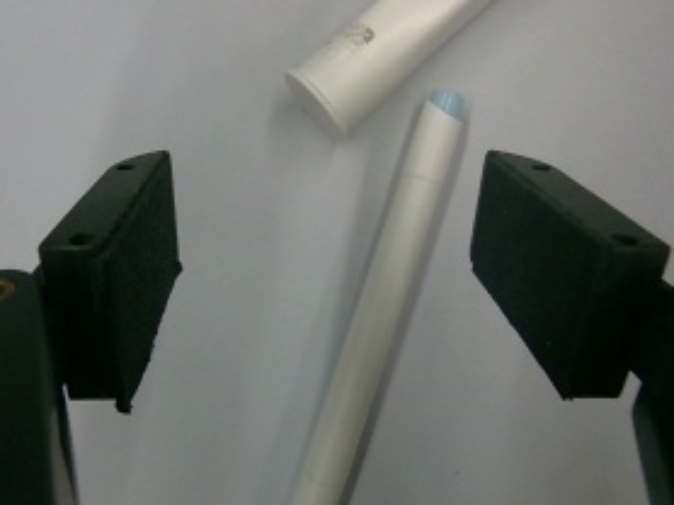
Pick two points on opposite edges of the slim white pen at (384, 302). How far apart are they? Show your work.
Actual size ≈ 1.6 cm
Edges: (359, 294), (407, 310)
Apparent size = √((407 - 359)² + (310 - 294)²) = 51 px
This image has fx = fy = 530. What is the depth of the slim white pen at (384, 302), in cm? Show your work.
Depth = focal length × actual size / apparent size = 530 × 1.6 / 51 = 16.6 cm
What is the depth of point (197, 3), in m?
0.19
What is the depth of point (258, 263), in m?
0.17
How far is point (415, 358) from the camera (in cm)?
15.9
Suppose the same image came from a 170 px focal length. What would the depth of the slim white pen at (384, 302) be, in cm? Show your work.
Depth = focal length × actual size / apparent size = 170 × 1.6 / 51 = 5.3 cm
